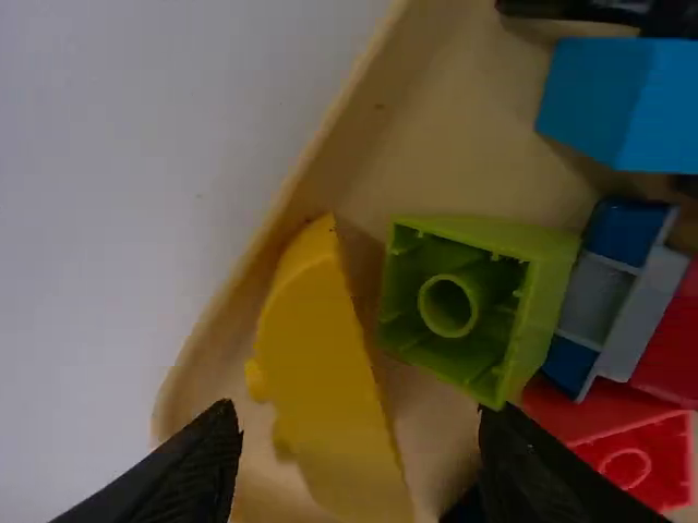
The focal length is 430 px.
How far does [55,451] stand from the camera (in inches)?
4.64

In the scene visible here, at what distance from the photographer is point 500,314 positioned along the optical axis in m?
0.090

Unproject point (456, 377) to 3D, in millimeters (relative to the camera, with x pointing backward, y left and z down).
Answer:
(-87, -20, 23)

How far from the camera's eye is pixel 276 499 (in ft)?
0.406

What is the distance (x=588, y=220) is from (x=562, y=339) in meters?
0.029

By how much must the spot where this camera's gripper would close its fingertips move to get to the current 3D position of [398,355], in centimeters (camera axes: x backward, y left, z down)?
(0.0, -0.8, -1.4)

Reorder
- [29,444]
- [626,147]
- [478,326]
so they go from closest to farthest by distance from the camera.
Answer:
[626,147], [478,326], [29,444]

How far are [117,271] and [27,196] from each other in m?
0.025

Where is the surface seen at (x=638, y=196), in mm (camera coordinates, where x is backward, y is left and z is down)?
(-101, -67, -17)

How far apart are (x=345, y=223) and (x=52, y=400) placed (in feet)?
0.301

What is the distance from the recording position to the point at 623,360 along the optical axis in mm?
96

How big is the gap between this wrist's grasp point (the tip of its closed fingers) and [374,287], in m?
0.031

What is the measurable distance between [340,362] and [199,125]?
6.0 cm

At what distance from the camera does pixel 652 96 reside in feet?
0.217

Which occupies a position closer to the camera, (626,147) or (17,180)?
(626,147)

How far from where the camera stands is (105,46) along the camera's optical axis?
0.285 ft

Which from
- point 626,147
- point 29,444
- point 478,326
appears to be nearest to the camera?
point 626,147

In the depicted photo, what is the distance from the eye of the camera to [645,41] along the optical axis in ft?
0.215

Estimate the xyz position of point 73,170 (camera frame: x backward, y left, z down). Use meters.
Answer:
(-0.094, 0.064, -0.021)

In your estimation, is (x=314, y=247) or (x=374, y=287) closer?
(x=314, y=247)

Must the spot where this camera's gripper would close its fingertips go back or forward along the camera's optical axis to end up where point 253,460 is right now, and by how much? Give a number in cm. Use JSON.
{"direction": "forward", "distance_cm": 2.6}

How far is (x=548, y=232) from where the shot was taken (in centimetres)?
9.8

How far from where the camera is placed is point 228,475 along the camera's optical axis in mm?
86

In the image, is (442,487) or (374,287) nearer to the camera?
(374,287)

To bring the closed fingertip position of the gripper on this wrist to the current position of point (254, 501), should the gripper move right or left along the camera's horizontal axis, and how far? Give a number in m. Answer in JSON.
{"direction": "left", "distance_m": 0.030}

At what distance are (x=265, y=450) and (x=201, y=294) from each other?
50 mm

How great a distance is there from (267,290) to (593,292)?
76 mm
